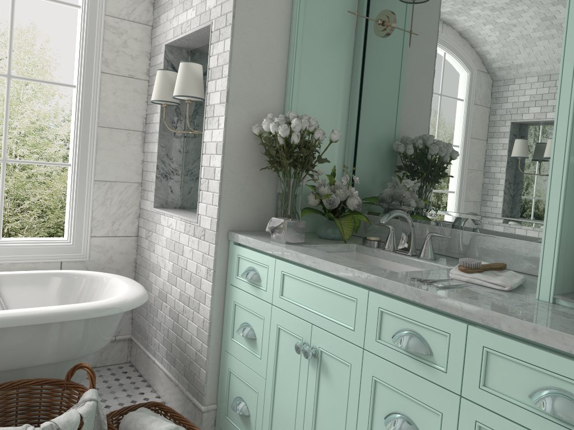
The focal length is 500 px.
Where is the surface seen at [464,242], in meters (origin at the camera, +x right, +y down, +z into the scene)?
(0.81, 0.22, 2.26)

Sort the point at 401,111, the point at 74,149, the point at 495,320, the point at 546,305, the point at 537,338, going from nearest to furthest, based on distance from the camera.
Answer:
1. the point at 537,338
2. the point at 495,320
3. the point at 546,305
4. the point at 401,111
5. the point at 74,149

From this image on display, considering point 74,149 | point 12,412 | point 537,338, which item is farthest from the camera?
point 74,149

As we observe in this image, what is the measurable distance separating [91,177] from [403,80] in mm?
2126

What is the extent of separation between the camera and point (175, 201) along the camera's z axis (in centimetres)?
341

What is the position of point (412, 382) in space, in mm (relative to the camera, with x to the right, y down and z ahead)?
(400, 598, 1579)

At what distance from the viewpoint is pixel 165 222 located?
3152 mm

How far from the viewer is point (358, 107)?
9.45ft

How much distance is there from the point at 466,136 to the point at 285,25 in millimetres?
1146

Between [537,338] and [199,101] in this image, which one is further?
[199,101]

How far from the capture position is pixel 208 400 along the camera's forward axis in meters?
2.63

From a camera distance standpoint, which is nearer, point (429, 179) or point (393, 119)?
point (429, 179)

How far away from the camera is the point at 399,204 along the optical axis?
2.61 metres

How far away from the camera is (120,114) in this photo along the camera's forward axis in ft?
11.3

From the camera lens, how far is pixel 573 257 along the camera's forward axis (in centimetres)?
157

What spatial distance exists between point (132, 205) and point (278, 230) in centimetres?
159

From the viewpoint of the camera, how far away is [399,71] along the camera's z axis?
2.64 m

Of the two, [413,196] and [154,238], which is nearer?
[413,196]

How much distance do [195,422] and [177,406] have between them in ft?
0.82

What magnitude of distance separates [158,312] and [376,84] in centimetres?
194

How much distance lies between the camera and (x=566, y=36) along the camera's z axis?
1.51 metres

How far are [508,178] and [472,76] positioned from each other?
1.67 ft

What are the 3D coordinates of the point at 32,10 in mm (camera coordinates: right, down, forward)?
(-3872, -2788, 7549)
